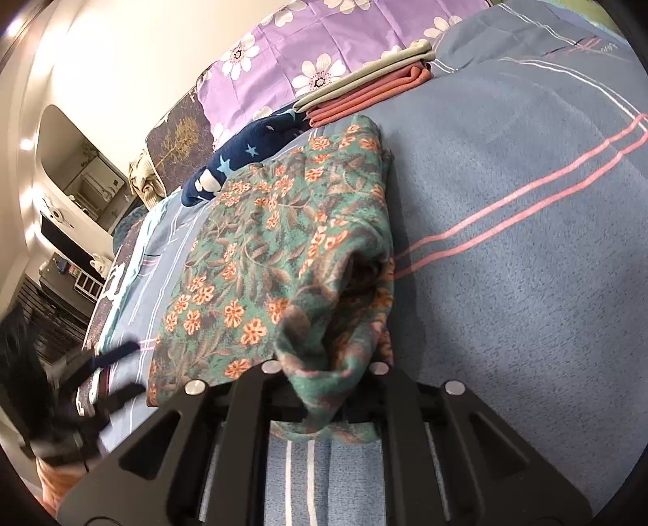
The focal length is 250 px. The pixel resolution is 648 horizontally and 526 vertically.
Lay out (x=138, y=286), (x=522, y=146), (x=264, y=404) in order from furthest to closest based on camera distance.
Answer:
(x=138, y=286) → (x=522, y=146) → (x=264, y=404)

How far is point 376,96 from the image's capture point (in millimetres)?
286

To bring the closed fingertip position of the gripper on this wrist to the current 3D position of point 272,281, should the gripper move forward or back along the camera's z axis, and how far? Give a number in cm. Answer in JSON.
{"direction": "forward", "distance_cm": 2.9}

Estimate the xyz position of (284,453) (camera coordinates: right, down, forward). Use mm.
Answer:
(-21, 105, 100)

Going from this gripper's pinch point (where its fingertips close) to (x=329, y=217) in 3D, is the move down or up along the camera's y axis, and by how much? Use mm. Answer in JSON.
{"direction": "up", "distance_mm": 59}

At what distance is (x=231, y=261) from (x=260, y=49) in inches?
43.88

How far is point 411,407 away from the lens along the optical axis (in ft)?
0.20

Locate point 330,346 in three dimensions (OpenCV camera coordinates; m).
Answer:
(0.002, 0.036, 0.095)

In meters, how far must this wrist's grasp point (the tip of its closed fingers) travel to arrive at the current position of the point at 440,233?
0.08

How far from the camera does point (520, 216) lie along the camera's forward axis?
0.10 metres

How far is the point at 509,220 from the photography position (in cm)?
10.5

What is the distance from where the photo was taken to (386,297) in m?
0.11

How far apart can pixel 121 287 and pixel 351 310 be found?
93.8cm

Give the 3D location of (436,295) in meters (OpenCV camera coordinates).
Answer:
(0.056, 0.019, 0.115)

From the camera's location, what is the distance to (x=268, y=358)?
129mm

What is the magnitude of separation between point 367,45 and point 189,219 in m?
0.88

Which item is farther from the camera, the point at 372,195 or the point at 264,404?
the point at 372,195

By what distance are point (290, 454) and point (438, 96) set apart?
0.33 metres

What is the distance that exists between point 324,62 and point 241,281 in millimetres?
987

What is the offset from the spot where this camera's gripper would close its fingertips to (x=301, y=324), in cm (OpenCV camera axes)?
(-0.9, -1.1, -4.0)

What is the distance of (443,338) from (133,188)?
189.0cm

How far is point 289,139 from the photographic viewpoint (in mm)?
425

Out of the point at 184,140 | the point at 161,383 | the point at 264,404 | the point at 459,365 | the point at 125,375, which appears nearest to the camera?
the point at 264,404

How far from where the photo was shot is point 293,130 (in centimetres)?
44.0

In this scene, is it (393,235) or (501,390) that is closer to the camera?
(501,390)

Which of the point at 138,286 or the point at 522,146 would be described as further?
the point at 138,286

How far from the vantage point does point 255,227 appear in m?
0.21
